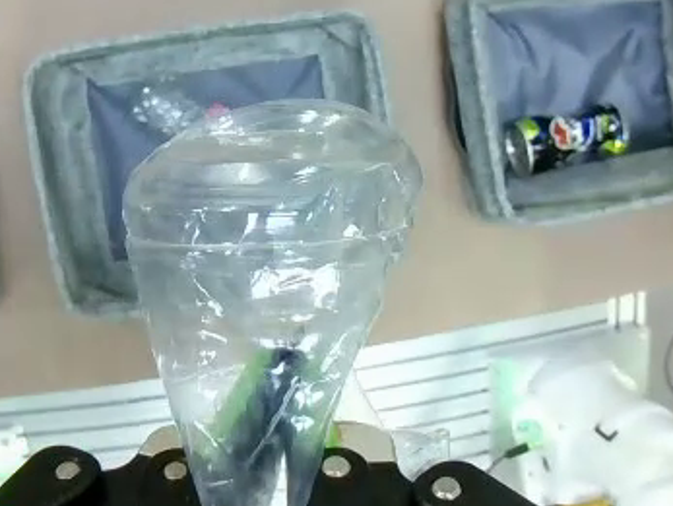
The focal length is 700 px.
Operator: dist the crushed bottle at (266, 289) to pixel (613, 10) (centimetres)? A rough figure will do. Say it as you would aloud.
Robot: sixty-seven centimetres
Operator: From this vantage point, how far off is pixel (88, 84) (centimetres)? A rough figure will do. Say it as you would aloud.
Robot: fifty-seven centimetres
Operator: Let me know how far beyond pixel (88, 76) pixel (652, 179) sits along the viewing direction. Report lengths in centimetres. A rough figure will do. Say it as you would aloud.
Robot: twelve centimetres
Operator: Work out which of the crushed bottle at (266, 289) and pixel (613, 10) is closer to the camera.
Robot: the crushed bottle at (266, 289)
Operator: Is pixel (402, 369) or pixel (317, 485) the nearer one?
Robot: pixel (317, 485)
